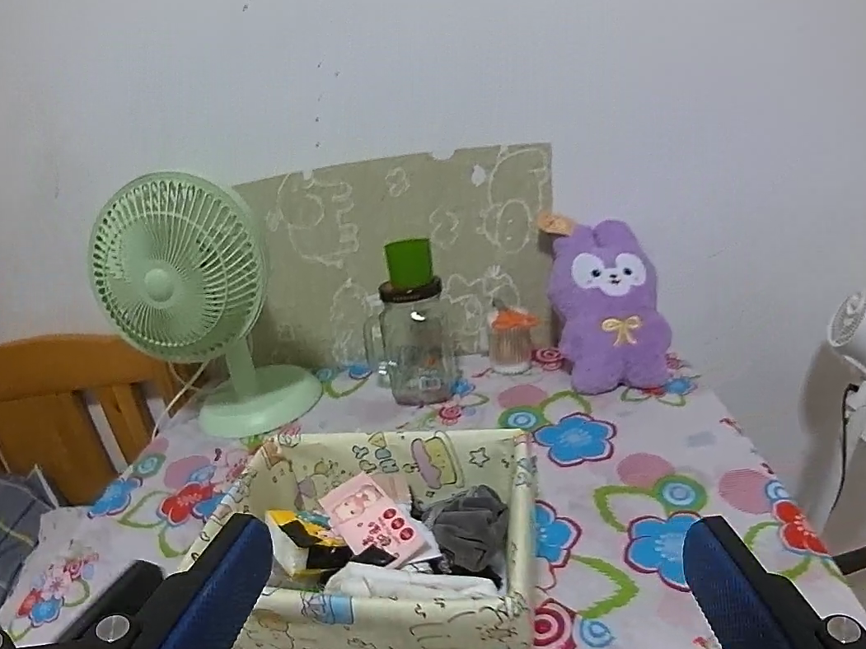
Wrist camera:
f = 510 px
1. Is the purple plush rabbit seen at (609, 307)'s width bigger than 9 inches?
no
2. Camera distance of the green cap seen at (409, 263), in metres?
0.54
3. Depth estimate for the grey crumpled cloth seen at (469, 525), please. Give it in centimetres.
30
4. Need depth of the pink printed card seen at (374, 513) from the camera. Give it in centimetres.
31
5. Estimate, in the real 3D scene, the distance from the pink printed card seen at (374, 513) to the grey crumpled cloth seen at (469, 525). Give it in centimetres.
6
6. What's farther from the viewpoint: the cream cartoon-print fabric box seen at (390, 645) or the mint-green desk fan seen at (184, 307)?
mint-green desk fan
